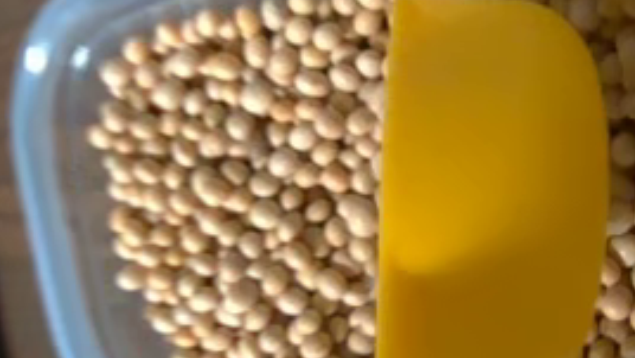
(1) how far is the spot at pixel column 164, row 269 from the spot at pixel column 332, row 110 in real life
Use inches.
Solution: approx. 2.5 inches
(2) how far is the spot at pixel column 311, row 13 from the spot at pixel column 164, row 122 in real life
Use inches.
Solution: approx. 1.9 inches
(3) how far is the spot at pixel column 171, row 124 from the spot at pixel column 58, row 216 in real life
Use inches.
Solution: approx. 1.5 inches
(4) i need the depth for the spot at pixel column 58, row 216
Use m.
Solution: approx. 0.192 metres
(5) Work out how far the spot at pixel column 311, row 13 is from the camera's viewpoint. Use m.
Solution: approx. 0.159 metres
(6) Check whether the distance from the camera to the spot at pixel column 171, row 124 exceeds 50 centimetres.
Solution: no
